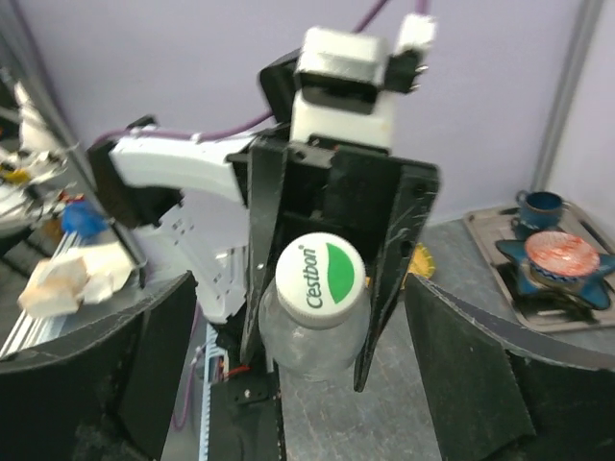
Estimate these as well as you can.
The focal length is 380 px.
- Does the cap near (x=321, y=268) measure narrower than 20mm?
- No
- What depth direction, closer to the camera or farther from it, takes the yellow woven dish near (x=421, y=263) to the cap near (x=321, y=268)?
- Closer
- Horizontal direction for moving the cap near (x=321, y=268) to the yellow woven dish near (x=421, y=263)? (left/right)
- Right
